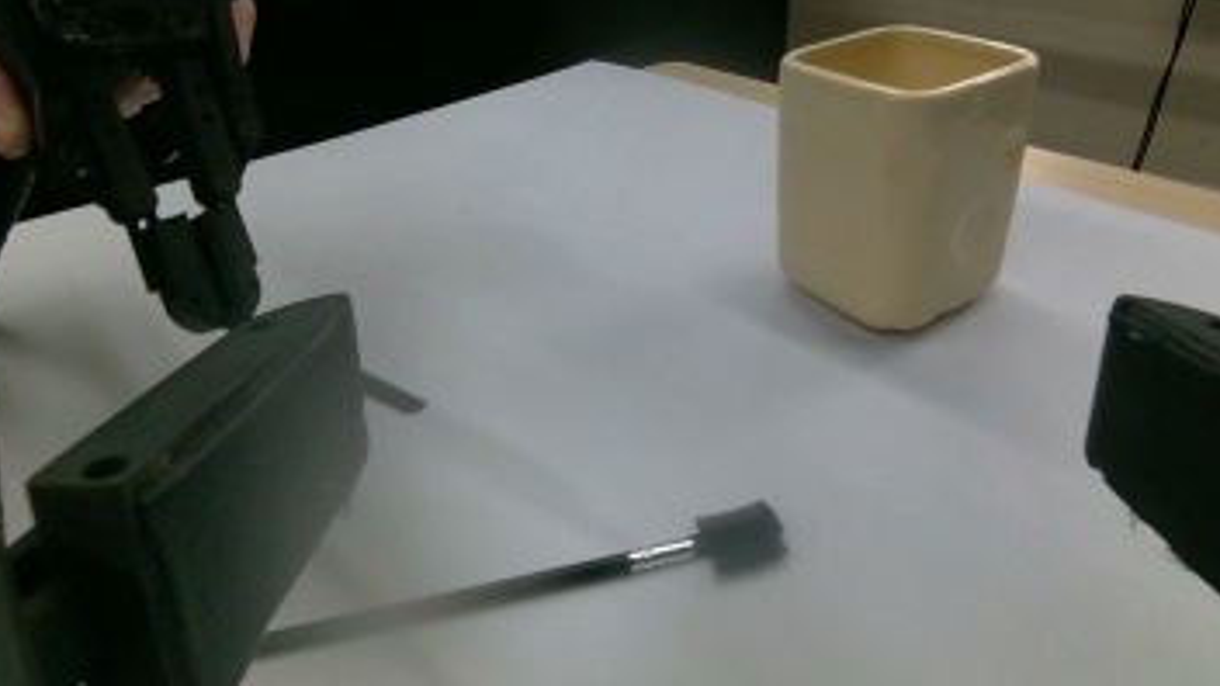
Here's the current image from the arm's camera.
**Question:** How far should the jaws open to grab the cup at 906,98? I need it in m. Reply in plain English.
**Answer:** Side to side, the width of the cup at 906,98 is about 0.10 m.

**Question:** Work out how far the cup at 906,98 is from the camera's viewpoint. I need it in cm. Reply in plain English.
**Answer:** The estimated depth of the cup at 906,98 from the camera is 27 cm.

